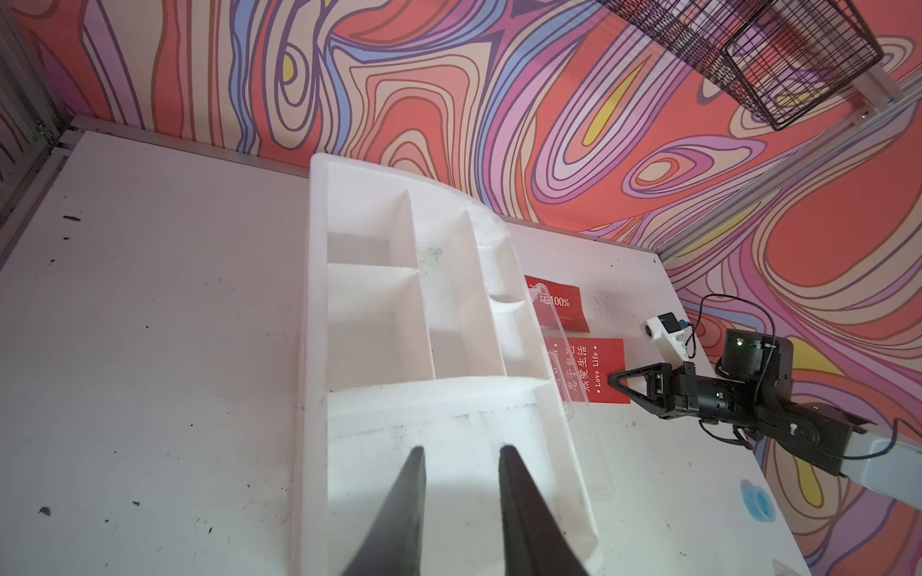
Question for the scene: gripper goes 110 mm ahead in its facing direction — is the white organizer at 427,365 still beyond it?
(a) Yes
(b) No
b

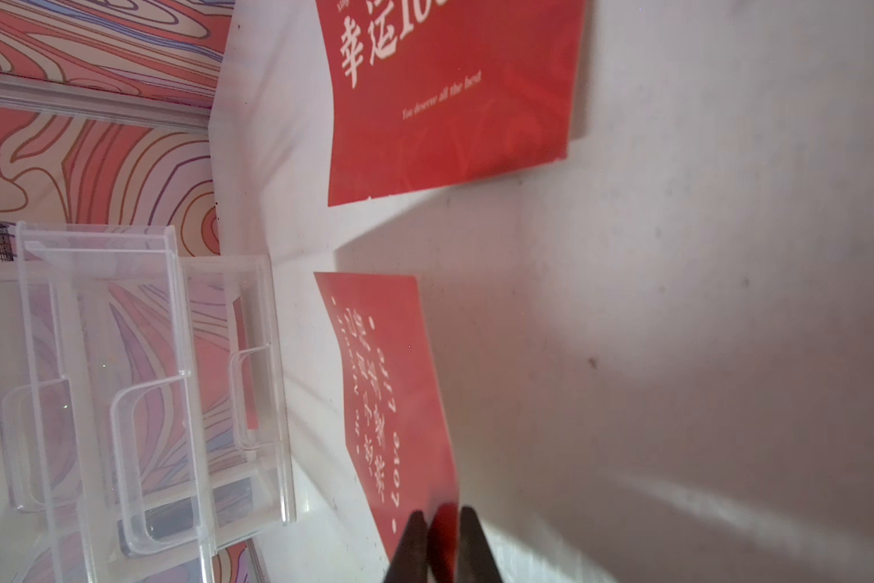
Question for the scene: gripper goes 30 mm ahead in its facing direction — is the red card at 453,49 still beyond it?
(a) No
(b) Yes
b

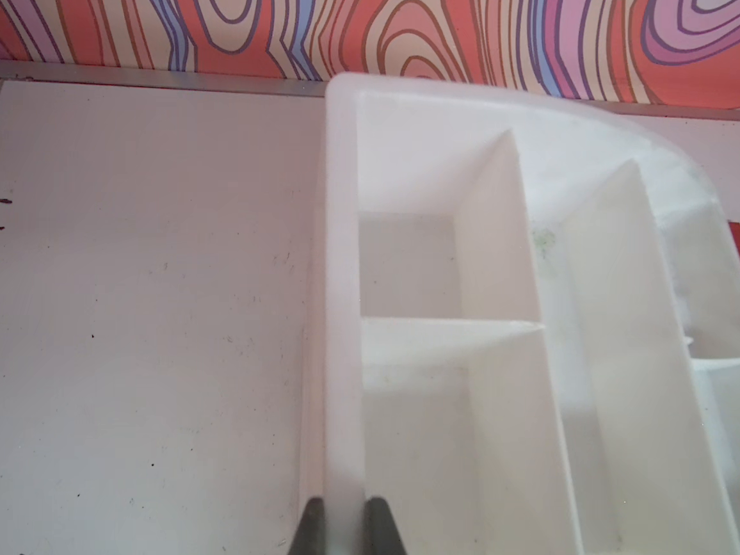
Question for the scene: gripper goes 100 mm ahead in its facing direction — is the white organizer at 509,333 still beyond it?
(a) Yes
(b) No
b

